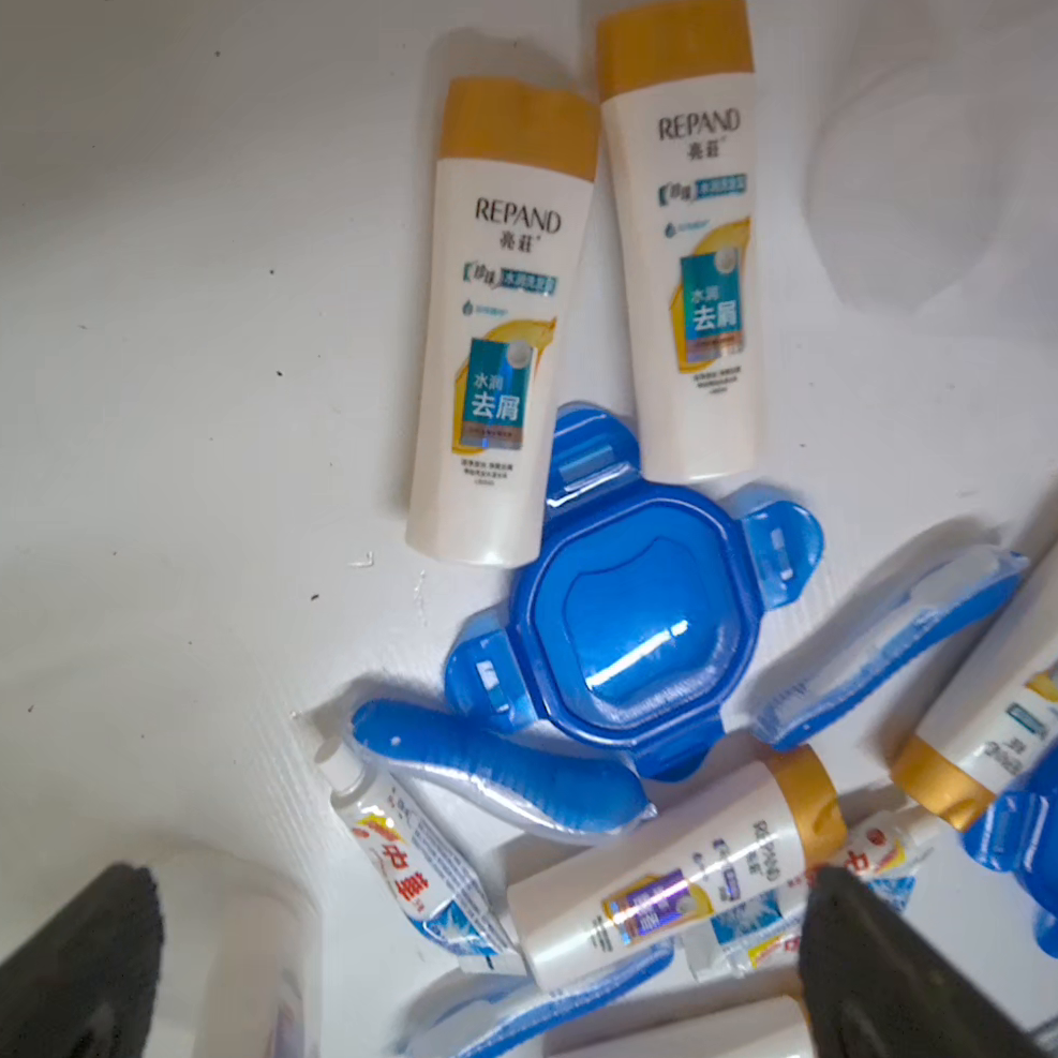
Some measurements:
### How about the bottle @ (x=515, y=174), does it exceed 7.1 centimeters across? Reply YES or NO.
NO.

